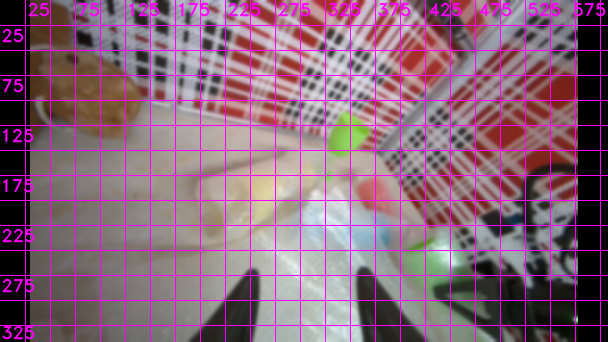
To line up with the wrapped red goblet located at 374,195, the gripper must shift right.
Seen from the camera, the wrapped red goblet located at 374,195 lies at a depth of 19.6 inches.
